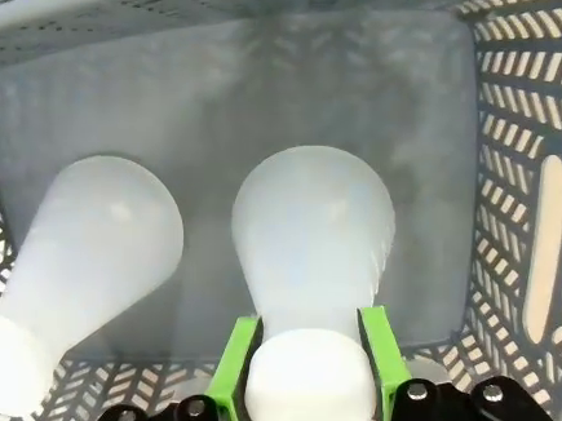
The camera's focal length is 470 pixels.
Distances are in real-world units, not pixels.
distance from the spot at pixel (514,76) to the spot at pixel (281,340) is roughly 15.1 cm
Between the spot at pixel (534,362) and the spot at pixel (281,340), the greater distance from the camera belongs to the spot at pixel (534,362).
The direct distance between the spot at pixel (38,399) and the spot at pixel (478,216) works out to 23.1 cm.
